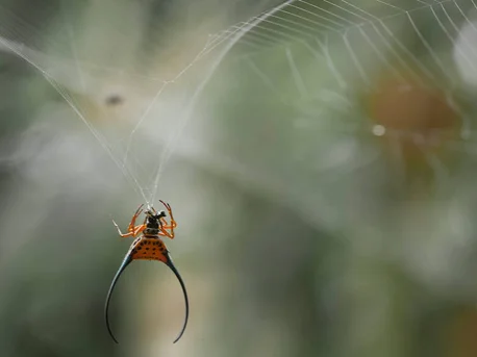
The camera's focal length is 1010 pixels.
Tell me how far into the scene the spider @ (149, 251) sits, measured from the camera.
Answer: 8.5 in
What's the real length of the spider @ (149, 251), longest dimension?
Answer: 1.3 in
